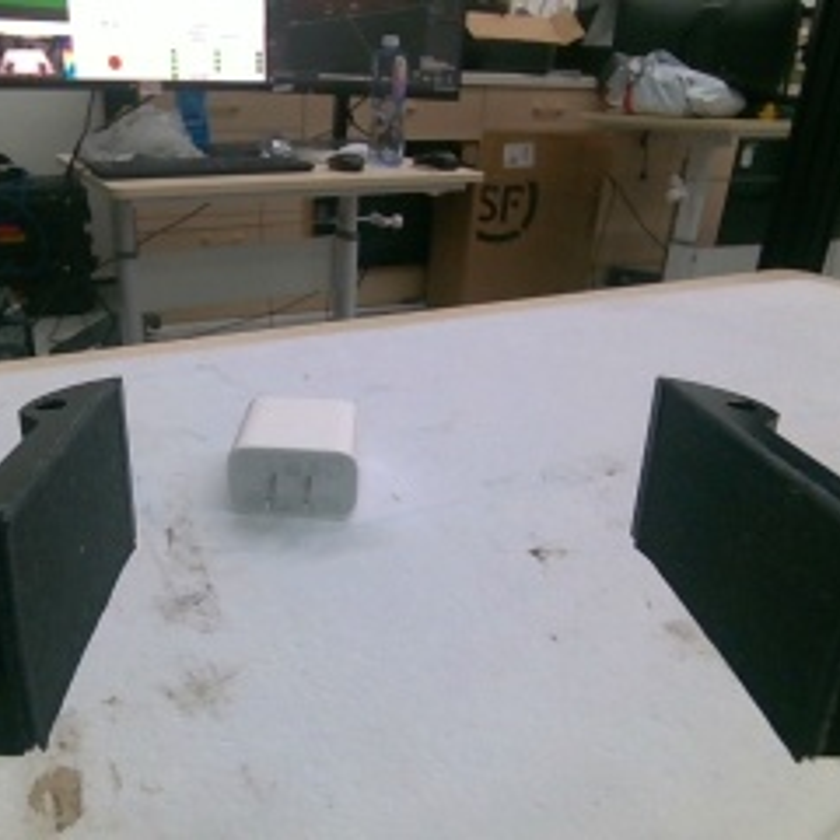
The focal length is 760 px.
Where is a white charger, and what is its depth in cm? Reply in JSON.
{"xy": [295, 456], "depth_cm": 26.7}
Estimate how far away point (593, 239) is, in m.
2.811
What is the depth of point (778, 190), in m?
1.410
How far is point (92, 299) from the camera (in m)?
2.682
